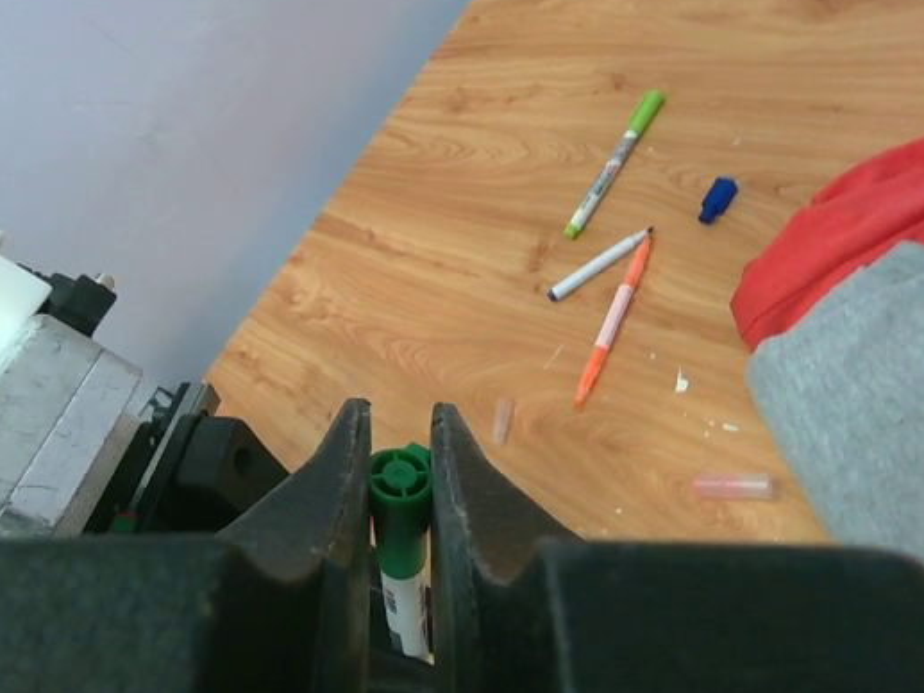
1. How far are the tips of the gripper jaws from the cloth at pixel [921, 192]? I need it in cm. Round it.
36 cm
